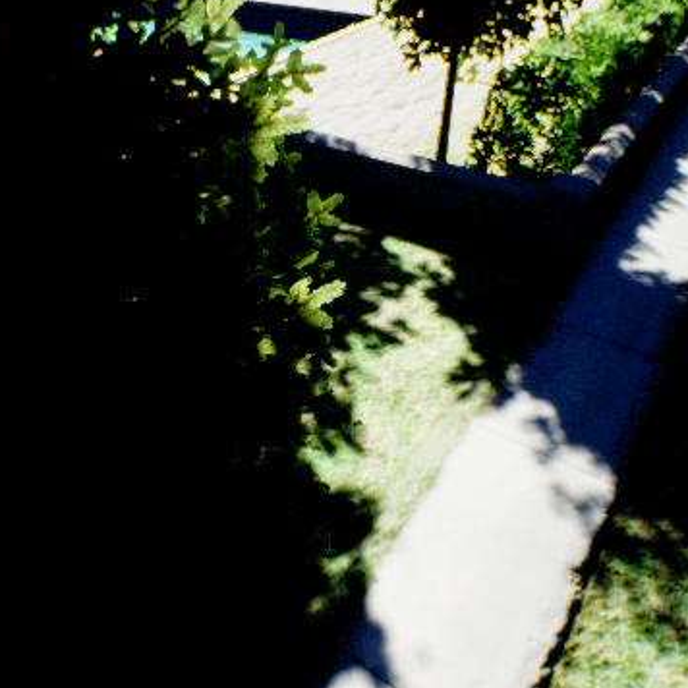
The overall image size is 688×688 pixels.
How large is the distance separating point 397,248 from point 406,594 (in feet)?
14.9

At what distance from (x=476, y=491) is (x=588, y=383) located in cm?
174

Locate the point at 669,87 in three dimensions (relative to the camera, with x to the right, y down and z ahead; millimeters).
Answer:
(5223, -4184, 10281)

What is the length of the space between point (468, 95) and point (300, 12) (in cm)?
921

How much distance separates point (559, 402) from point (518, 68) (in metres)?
4.69

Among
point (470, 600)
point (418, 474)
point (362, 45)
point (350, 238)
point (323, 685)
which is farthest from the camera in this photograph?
point (362, 45)

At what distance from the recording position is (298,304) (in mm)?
4085

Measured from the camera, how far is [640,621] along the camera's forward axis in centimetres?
426

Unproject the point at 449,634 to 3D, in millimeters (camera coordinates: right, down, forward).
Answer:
(640, 1820, 4127)

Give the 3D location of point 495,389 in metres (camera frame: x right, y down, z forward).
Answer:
(1.35, 0.39, 5.82)

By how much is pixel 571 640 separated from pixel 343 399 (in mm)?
2556

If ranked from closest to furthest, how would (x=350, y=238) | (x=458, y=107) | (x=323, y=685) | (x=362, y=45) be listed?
(x=323, y=685)
(x=350, y=238)
(x=458, y=107)
(x=362, y=45)

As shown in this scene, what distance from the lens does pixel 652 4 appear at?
10317 mm

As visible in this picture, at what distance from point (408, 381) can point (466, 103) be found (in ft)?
26.1

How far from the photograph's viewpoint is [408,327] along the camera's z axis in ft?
21.7

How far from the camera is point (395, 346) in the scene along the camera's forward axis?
6381 mm

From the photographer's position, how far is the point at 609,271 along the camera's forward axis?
7359 millimetres

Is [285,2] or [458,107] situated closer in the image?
[458,107]

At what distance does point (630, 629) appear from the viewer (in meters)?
4.22

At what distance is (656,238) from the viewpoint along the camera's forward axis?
7.94 metres

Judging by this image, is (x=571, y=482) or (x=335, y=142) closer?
(x=571, y=482)

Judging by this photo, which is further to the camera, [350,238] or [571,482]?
[350,238]

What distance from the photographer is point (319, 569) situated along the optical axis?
14.8 ft
